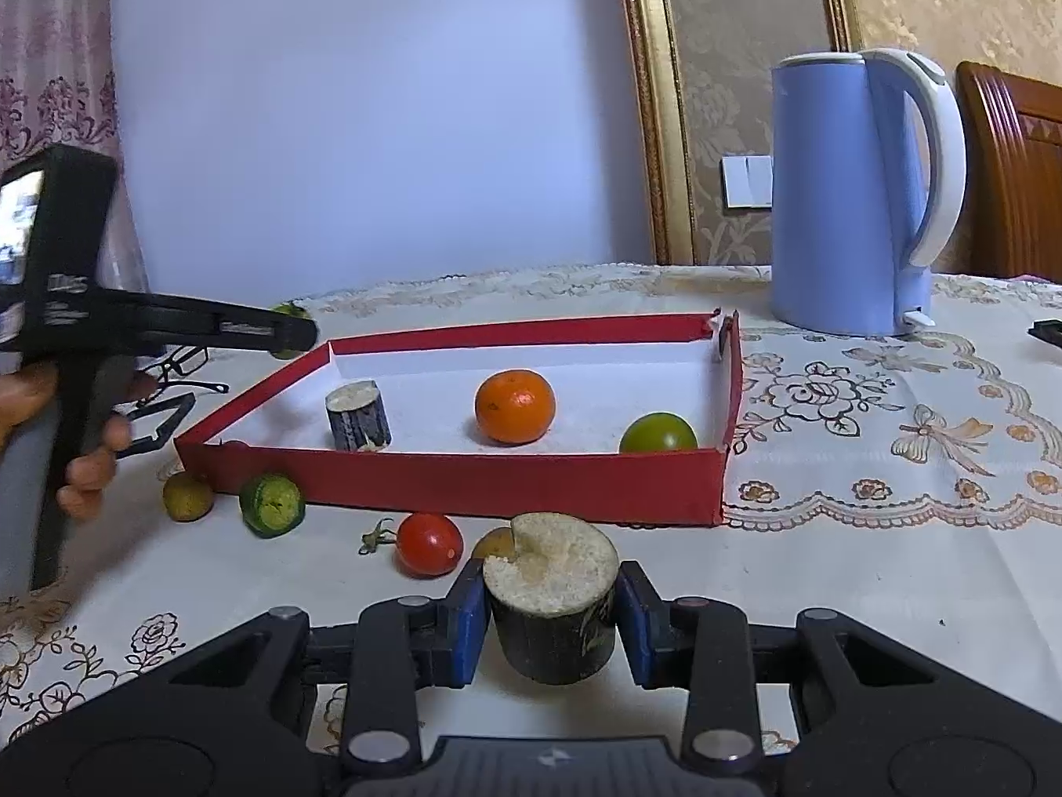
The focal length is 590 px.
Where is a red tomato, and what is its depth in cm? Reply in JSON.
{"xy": [428, 544], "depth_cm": 22.0}
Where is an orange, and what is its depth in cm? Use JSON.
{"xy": [514, 407], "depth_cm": 30.7}
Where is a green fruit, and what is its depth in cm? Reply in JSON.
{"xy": [659, 434], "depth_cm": 24.6}
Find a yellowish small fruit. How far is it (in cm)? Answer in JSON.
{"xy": [187, 497], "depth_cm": 28.0}
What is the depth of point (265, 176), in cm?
106.7
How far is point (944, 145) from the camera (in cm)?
30.0
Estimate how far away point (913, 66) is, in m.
0.293
